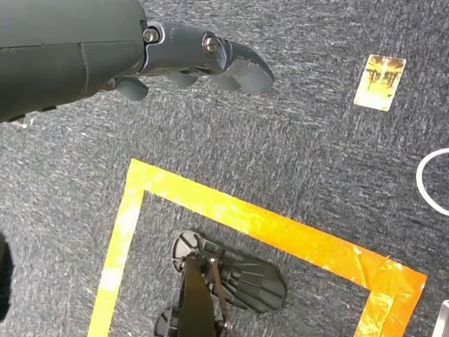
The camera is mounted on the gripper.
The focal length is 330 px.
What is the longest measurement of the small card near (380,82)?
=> About 0.082 m.
